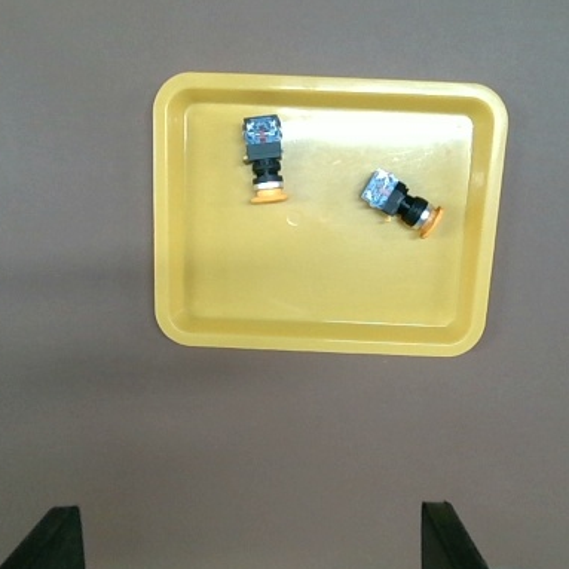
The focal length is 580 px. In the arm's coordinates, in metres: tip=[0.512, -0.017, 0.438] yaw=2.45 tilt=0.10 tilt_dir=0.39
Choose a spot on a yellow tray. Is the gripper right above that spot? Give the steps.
Yellow tray: at (311, 272)
Going straight down, the gripper lands at: (295, 276)
Gap right in the picture ≈ 0.016 m
Gap up in the picture ≈ 0.004 m
Picture right, in the arm's axes = (cos(yaw), sin(yaw)) = (cos(2.45), sin(2.45)) = (-0.770, 0.638)
Picture up, in the arm's axes = (-sin(yaw), cos(yaw)) = (-0.638, -0.770)
Move = gap right × picture right + gap up × picture up = 0.016 × (-0.770, 0.638) + 0.004 × (-0.638, -0.770) = (-0.015, 0.007) m
Target = tip + move = (0.512, -0.017) + (-0.015, 0.007) = (0.497, -0.010) m
Distance to move = √((-0.015)² + 0.007²) = 0.017 m
Lined up (within 0.02 m)? 0.017 < 0.02, so yes
